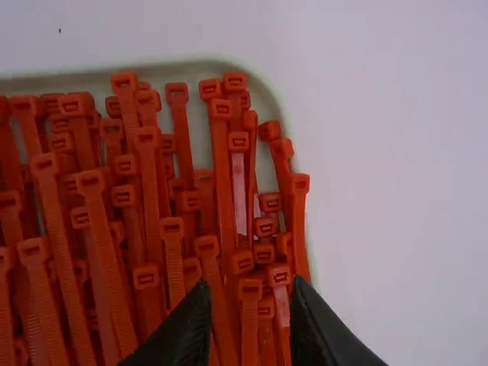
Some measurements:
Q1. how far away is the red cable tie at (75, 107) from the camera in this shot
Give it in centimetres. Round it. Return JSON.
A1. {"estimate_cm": 11}

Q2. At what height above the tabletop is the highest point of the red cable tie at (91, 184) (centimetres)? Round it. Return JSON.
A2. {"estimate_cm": 2}

